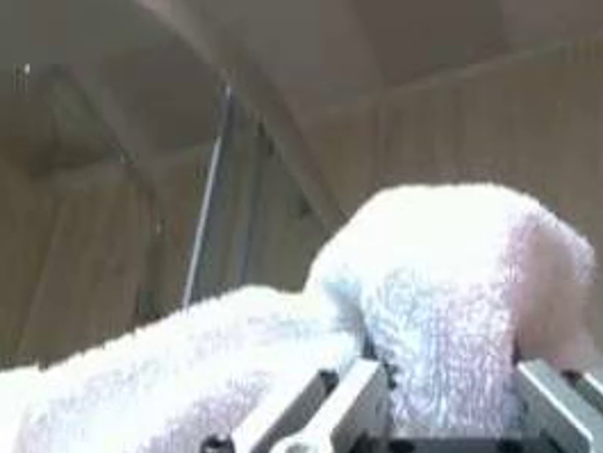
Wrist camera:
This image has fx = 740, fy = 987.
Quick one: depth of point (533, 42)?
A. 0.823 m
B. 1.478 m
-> B
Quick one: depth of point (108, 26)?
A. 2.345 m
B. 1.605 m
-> B
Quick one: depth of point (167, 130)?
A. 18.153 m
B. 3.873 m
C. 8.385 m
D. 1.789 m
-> D
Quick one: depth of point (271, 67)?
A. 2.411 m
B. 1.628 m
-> B
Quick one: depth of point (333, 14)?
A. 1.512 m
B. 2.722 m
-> A
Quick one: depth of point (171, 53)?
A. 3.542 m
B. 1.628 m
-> B
